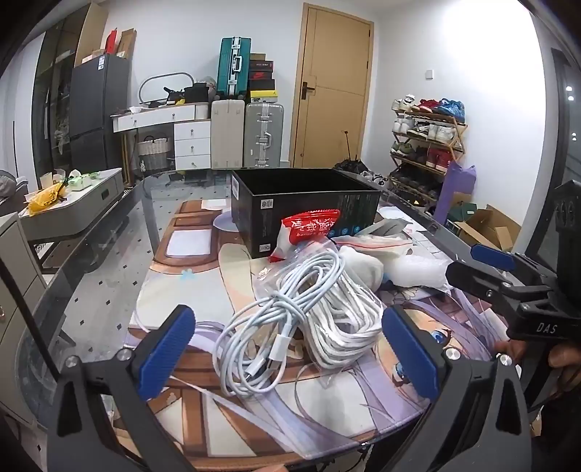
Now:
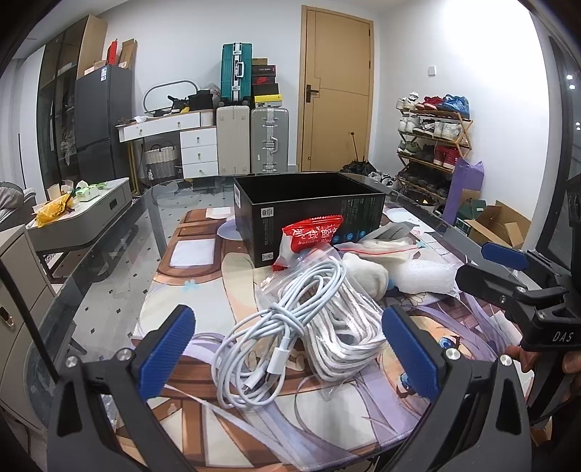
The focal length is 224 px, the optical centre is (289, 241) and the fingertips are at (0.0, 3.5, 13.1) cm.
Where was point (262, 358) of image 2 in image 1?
[262, 346]
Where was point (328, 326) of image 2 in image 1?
[327, 315]
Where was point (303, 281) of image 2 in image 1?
[302, 271]
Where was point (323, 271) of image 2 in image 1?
[321, 262]
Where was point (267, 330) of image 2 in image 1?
[269, 317]
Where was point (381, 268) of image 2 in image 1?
[377, 261]
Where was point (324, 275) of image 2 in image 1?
[322, 265]
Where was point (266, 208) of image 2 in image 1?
[266, 200]
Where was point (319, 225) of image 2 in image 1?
[317, 218]
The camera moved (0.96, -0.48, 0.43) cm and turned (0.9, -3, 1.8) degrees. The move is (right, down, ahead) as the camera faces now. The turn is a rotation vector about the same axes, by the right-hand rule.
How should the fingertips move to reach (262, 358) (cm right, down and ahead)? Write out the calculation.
In image 1: (262, 346)
Lens distortion: significant, but it mostly cancels in the depth
Corrected for the turn = (262, 346) rotated by (-0.9, 3, -1.8) degrees = (277, 350)
Disparity in x = 277 − 262 = 15 px
Pixels from centre = 277 − 289 = -12 px
Depth = (focal length × move right − pixels from centre × move ahead) / disparity = (224 × 0.96 − (-12) × 0.43) / 15 = (215.04 − (-5.16)) / 15 = 220.2 / 15 = 14.7 cm
Right of the camera ≈ -2.0 cm
Down from the camera ≈ 8.6 cm
Offset = (right, down, depth) − fingertips = (-2.0, 8.6, 14.7) − (0.0, 3.5, 13.1) = (-2.0, 5.1, 1.6) cm
Between the fingers? no
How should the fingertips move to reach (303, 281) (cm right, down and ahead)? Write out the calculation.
In image 1: (302, 271)
Lens distortion: small
Corrected for the turn = (302, 271) rotated by (-0.9, 3, -1.8) degrees = (315, 274)
Disparity in x = 315 − 303 = 12 px
Pixels from centre = 315 − 289 = 26 px
Depth = (focal length × move right − pixels from centre × move ahead) / disparity = (224 × 0.96 − 26 × 0.43) / 12 = (215.04 − 11.18) / 12 = 203.86 / 12 = 17.0 cm
Right of the camera = (x − centre x) × depth / focal length = (303 − 289) × 17.0 / 224 = 1.1 cm
Down from the camera = (y − centre y) × depth / focal length = (281 − 241) × 17.0 / 224 = 3.0 cm
Offset = (right, down, depth) − fingertips = (1.1, 3.0, 17.0) − (0.0, 3.5, 13.1) = (1.1, -0.5, 3.9) cm
Between the fingers? no
